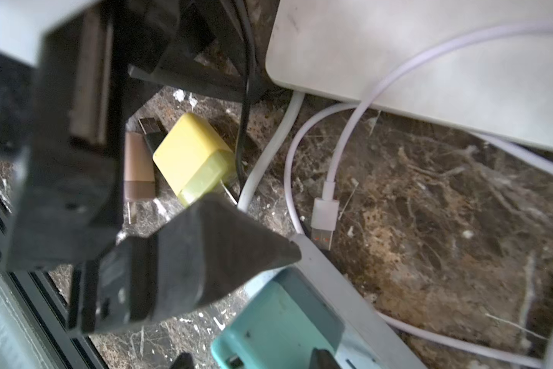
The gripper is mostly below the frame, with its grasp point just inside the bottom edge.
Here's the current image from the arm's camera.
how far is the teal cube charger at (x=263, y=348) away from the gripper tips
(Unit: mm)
7 mm in a straight line.
